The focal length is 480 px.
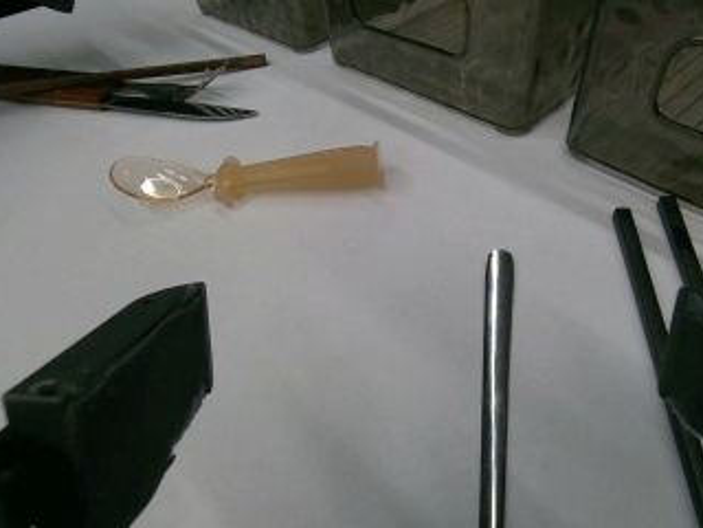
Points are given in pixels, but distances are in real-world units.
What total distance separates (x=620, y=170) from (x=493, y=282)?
0.272 feet

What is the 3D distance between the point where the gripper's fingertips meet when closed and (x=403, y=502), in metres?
0.061

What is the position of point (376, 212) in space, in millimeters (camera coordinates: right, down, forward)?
(11, -23, 210)

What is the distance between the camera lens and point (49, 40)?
0.420m

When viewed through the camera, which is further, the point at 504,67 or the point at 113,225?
the point at 113,225

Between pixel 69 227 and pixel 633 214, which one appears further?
pixel 69 227

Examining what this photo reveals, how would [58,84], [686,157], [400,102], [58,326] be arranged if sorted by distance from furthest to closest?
[58,84] → [400,102] → [58,326] → [686,157]

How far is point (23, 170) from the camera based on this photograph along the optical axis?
28.2 cm

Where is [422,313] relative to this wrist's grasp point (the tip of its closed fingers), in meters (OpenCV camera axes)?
(0.009, 0.011, 0.059)

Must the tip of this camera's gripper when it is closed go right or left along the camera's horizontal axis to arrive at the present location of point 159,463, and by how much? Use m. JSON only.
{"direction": "left", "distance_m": 0.045}

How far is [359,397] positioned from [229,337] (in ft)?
0.181

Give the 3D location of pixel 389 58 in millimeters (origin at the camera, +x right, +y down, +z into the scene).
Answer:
(22, -116, 267)

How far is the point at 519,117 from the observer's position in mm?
226

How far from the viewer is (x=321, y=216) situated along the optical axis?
0.705 feet

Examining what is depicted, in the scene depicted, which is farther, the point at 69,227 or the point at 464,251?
the point at 69,227

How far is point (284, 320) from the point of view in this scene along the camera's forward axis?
7.05 inches

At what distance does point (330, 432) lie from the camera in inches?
5.78

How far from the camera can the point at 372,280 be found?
0.607ft

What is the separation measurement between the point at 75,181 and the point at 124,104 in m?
0.069

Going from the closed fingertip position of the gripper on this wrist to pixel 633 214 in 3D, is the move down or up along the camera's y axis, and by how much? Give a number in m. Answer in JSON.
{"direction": "up", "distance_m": 0.027}

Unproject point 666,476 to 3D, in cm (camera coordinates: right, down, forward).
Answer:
(8.5, 5.7, 12.1)

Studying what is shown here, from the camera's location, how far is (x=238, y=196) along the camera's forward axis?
0.234 meters

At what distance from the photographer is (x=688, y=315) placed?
72 mm

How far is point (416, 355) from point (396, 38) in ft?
0.589

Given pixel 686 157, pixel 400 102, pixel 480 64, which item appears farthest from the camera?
pixel 400 102

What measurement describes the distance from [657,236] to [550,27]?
0.329ft

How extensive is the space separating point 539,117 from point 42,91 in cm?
31.6
